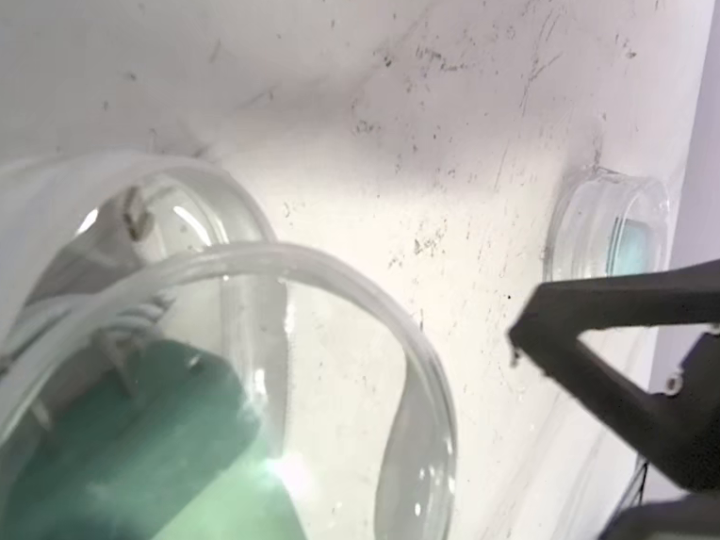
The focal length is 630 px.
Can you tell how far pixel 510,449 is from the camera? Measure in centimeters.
Approximately 33.8 cm.
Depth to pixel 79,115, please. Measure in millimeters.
Approximately 114 mm.
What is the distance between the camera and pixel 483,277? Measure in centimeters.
Approximately 26.8 cm.
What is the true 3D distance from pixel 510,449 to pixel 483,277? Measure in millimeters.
Approximately 114 mm.
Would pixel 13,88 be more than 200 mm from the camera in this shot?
No.
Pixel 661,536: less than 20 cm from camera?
Yes.
